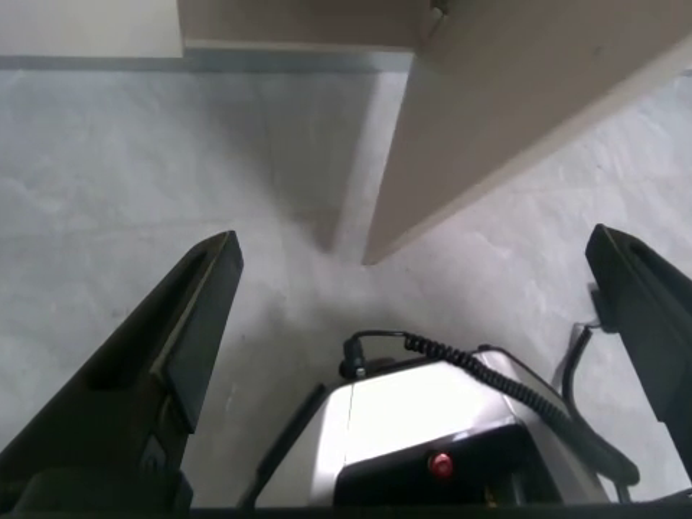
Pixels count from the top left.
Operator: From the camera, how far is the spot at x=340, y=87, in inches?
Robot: around 35.0 inches
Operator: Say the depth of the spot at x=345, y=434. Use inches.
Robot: around 20.5 inches
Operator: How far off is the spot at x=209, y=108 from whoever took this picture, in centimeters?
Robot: around 81.5 centimeters
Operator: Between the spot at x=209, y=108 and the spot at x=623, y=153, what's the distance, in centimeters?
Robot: around 90.2 centimeters
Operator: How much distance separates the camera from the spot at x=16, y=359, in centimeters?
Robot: around 67.8 centimeters
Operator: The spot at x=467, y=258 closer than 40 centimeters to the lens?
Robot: no
